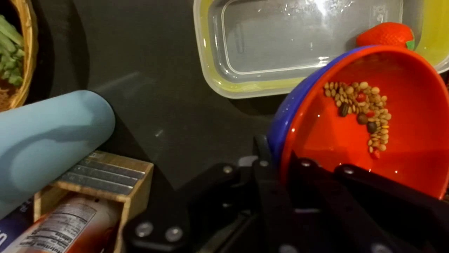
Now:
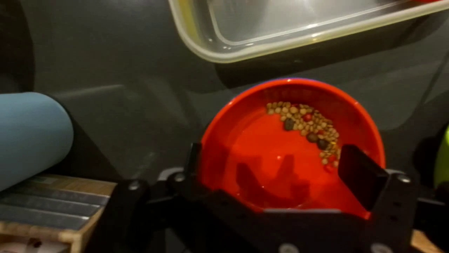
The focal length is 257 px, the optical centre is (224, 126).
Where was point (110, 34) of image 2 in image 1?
[149, 54]
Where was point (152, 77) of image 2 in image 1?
[177, 88]
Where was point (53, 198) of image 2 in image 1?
[105, 171]
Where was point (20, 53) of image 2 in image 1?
[78, 60]
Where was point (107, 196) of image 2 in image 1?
[142, 172]
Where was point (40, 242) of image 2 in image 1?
[98, 199]
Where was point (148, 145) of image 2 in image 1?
[169, 136]
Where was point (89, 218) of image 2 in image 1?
[132, 187]
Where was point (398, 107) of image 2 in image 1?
hidden
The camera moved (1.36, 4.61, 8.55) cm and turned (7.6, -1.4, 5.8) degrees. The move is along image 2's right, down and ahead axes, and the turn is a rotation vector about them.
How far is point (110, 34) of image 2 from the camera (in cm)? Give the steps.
Match in image 1: (149, 54)
Lens distortion: small
With the camera's turn undone = (149, 54) rotated by (-7.6, 1.4, -5.8) degrees = (153, 97)
Parallax in y = 97 − 34 = 63 px
Pixels from centre = 97 − 126 = -29 px
Depth = (focal length × move down − pixels from centre × move ahead) ÷ parallax = (257 × 4.61 − (-29) × 8.55) ÷ 63 = (1184.77 − (-247.95)) ÷ 63 = 1432.72 ÷ 63 = 22.7 cm
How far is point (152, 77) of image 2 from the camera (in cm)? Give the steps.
Match in image 1: (177, 88)
Lens distortion: small
With the camera's turn undone = (177, 88) rotated by (-7.6, 1.4, -5.8) degrees = (182, 127)
Parallax in y = 127 − 77 = 50 px
Pixels from centre = 127 − 126 = 1 px
Depth = (focal length × move down − pixels from centre × move ahead) ÷ parallax = (257 × 4.61 − 1 × 8.55) ÷ 50 = (1184.77 − 8.55) ÷ 50 = 1176.22 ÷ 50 = 23.5 cm
